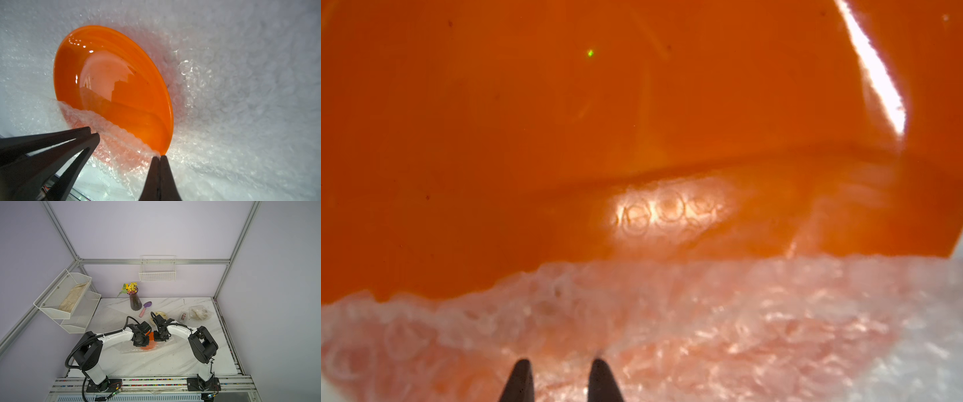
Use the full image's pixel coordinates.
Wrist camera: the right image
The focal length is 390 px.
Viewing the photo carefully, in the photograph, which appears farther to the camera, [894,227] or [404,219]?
[894,227]

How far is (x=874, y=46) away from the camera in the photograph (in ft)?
0.351

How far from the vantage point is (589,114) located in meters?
0.093

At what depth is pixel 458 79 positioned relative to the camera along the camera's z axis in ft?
0.266

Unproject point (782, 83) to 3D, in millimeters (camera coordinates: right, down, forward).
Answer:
(34, -28, 103)

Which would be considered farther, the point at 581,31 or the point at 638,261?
the point at 638,261

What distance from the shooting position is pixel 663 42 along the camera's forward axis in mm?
91

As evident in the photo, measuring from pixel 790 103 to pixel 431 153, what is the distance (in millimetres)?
90

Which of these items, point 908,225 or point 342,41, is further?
point 908,225

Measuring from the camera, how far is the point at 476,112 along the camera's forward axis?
0.085 m

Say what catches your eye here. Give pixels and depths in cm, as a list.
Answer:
- orange plate [589, 60]: 8.8 cm

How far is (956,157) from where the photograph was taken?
0.411 feet

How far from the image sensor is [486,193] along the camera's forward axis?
9.3 centimetres

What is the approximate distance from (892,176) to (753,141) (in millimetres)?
43

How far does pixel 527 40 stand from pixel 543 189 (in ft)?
0.113

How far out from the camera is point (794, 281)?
0.411 feet

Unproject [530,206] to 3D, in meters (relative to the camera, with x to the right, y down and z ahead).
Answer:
(-0.029, 0.001, 0.097)
